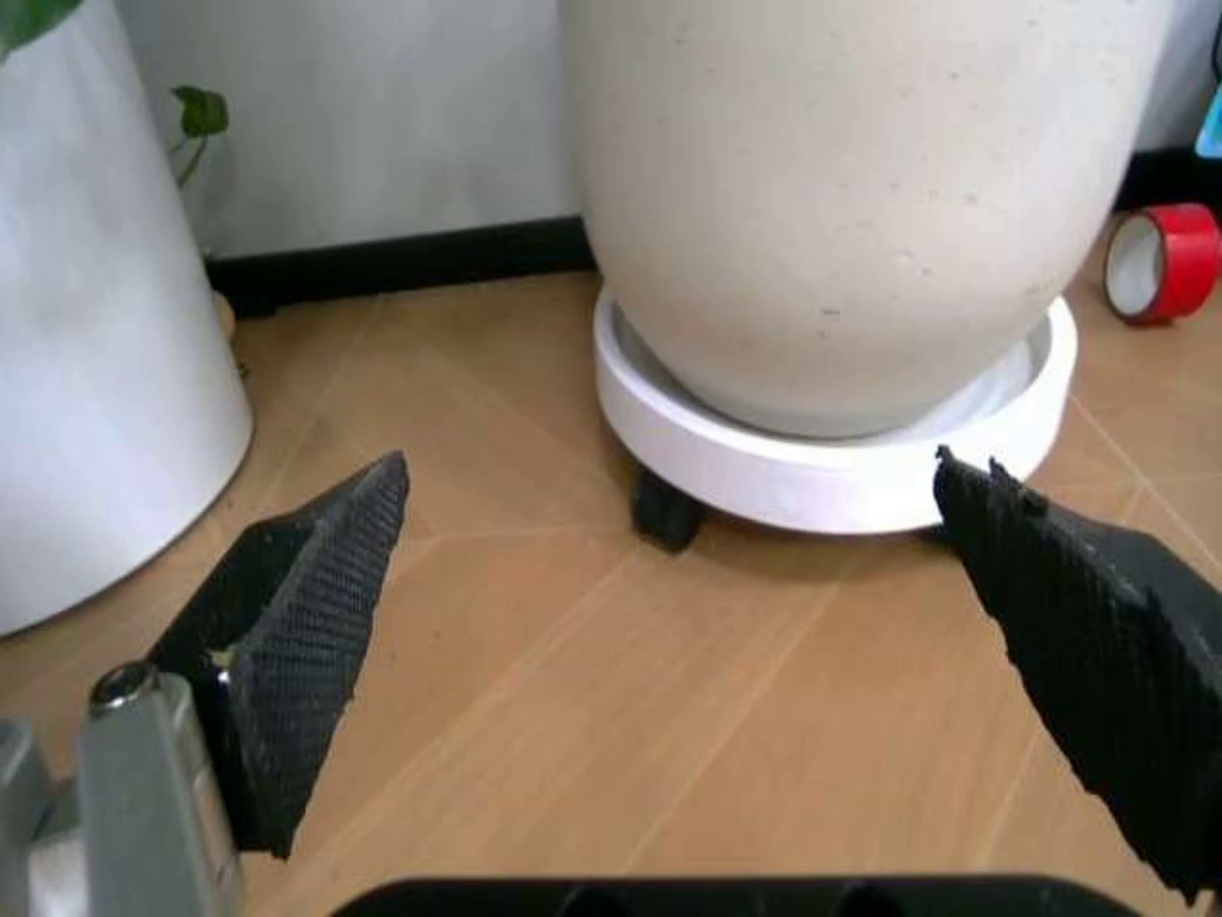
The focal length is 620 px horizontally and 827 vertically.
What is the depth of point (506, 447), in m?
0.640
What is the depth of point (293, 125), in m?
0.849
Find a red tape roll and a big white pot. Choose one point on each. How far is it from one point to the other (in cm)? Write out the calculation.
Red tape roll: at (1156, 258), depth ≈ 62.9 cm
Big white pot: at (839, 191), depth ≈ 32.7 cm
Difference across the image ≈ 44.3 cm
Depth difference = 62.9 - 32.7 = 30.2 cm
Straight-line distance = √(difference across the image² + depth difference²) = √(44.3² + 30.2²) = 53.6 cm
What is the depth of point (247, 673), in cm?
7.5
